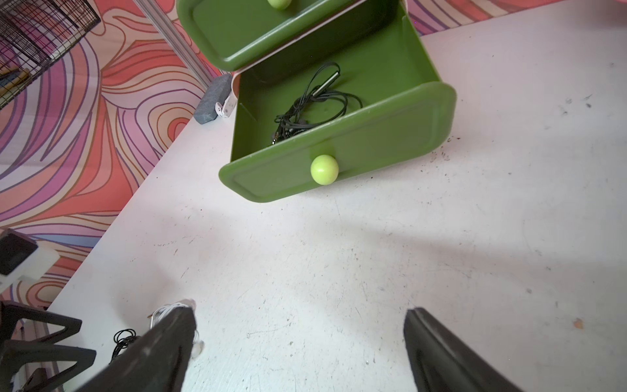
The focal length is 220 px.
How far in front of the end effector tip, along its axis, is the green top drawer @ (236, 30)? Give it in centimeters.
20.9

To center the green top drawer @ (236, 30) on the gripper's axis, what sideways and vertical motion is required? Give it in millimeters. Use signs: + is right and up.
-71, 129

